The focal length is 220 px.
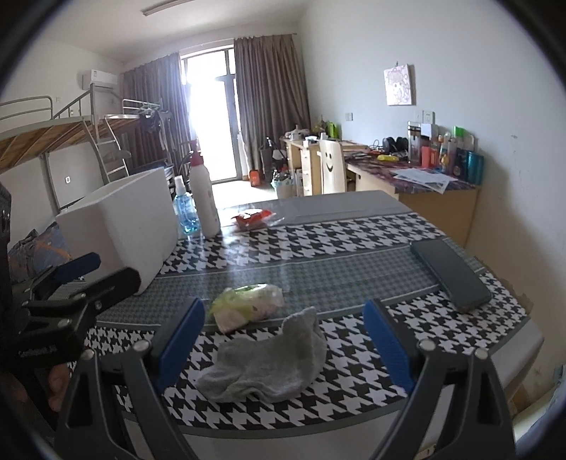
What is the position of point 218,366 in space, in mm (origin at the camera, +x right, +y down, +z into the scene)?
(-62, 119, 175)

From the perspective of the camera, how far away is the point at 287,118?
3271mm

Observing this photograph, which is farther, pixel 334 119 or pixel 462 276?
pixel 334 119

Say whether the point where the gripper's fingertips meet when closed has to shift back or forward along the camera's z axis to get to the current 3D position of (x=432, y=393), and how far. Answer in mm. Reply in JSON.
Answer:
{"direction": "back", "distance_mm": 87}

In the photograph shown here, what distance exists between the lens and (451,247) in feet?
0.998

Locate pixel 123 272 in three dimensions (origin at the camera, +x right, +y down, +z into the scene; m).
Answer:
(-0.100, 0.020, 0.107)

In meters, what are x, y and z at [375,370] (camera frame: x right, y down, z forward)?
(0.086, 0.121, 0.164)

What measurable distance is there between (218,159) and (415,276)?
3.914 meters

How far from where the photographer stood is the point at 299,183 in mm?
2545

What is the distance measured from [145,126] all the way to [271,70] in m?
2.202

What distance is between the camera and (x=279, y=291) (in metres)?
0.240

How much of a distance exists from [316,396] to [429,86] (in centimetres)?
144.0

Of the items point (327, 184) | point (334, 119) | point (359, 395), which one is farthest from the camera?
point (334, 119)

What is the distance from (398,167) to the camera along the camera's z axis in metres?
0.859

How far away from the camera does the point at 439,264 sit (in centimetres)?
26.1

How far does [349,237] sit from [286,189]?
2295 millimetres

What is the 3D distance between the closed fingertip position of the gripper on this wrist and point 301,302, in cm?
13.3

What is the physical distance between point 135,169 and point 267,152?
2298 mm

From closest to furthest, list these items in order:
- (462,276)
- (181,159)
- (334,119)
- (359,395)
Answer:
(359,395) < (462,276) < (334,119) < (181,159)

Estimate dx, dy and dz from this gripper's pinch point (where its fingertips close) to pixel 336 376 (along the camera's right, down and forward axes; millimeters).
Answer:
(47, 87, 37)

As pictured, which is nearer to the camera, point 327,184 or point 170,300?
point 170,300

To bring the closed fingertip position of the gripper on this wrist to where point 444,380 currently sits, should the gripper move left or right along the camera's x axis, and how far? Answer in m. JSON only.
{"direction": "right", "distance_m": 0.053}

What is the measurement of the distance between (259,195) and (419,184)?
8.164 ft

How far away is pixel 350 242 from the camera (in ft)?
1.182

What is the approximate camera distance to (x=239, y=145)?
11.560 feet

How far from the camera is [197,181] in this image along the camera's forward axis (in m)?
0.367

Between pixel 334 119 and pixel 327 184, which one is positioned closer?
pixel 327 184
